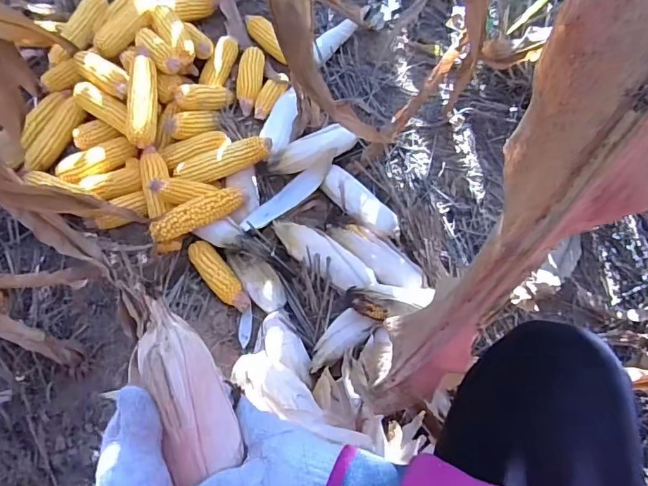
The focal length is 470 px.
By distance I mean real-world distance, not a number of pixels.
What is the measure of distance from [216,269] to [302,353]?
0.231 metres

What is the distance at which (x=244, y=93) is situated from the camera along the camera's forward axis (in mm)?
1052

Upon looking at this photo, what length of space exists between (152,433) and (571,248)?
0.819m

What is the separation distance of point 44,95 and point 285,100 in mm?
525

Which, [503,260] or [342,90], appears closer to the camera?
[503,260]

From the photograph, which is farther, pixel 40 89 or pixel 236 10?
pixel 236 10

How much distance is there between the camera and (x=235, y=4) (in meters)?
1.141

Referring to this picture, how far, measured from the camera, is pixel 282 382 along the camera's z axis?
741 millimetres

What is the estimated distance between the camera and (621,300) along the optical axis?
848mm

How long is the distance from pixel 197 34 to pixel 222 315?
64.8cm

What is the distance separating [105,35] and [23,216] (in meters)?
0.535

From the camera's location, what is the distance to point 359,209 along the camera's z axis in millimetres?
913

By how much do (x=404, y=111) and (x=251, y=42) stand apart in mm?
466

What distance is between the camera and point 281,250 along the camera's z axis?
0.917 meters

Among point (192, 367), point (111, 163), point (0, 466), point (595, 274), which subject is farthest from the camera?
point (111, 163)

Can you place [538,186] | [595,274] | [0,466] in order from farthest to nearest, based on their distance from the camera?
1. [595,274]
2. [0,466]
3. [538,186]

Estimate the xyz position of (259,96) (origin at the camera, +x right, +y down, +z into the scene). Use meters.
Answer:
(-0.143, -0.323, 1.045)

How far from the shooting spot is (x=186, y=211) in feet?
2.845

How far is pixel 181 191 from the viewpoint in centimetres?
88.2

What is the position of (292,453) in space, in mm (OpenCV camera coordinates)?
(-25, 165, 367)

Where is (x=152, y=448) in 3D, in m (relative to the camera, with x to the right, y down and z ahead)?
(-0.123, 0.148, 0.336)

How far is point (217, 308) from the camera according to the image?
88.9 centimetres

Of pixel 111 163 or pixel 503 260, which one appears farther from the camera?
pixel 111 163
